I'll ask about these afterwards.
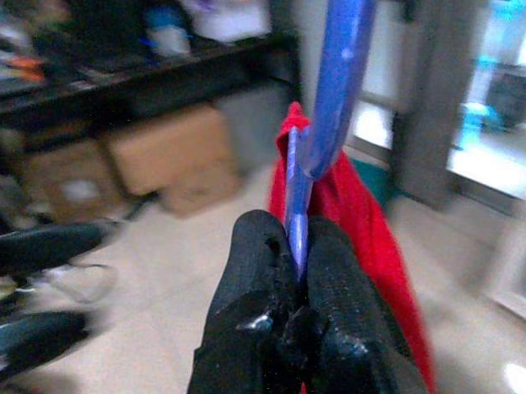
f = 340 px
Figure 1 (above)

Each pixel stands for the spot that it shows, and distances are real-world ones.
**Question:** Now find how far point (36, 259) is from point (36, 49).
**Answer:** About 116.2cm

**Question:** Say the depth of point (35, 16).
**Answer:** About 103.6cm

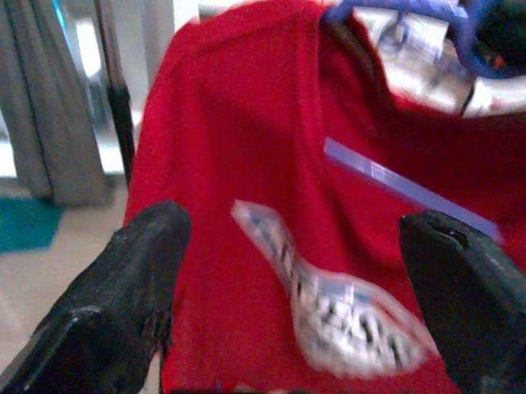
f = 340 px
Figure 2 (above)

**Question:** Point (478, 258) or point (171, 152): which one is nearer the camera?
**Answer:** Point (478, 258)

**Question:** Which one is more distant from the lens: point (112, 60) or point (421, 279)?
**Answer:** Point (112, 60)

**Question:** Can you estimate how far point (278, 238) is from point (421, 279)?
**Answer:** About 17.3cm

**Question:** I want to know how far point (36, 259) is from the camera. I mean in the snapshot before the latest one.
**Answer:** About 19.2cm

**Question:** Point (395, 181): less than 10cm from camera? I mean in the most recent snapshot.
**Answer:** No

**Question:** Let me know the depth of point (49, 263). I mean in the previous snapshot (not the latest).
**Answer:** About 19.6cm

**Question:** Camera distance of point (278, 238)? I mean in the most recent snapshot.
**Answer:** About 25.8cm

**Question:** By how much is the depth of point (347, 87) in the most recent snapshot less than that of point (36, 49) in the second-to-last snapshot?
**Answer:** 84.4cm

